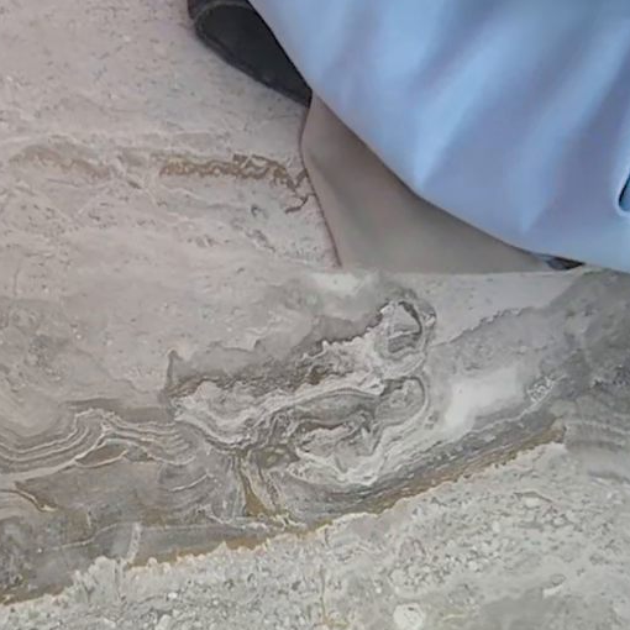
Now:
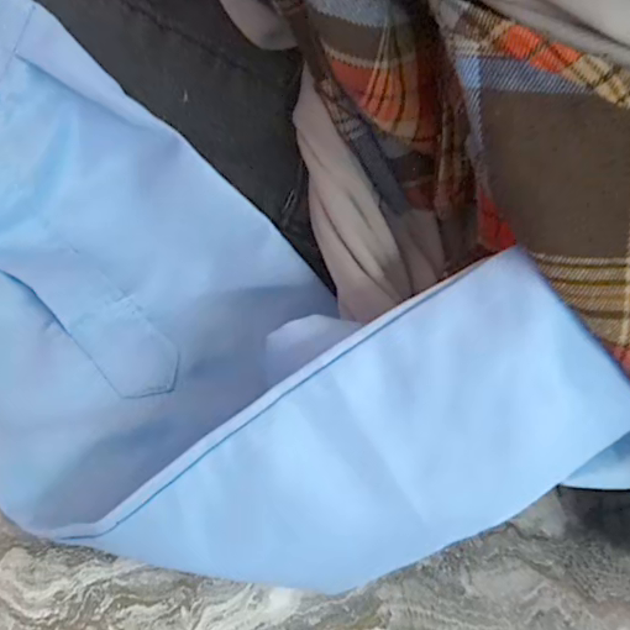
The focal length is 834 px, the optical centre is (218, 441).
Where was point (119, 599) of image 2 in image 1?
[303, 424]
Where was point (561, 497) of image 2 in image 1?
out of view
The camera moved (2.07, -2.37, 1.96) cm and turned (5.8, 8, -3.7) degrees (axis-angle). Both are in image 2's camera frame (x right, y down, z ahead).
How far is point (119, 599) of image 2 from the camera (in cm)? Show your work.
In image 1: (303, 424)
Lens distortion: small, but non-square pixels can throw off triangulation
Depth: about 27.1 cm
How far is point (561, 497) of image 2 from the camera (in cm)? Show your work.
In image 1: out of view, so can't triangulate
Depth: about 33.7 cm
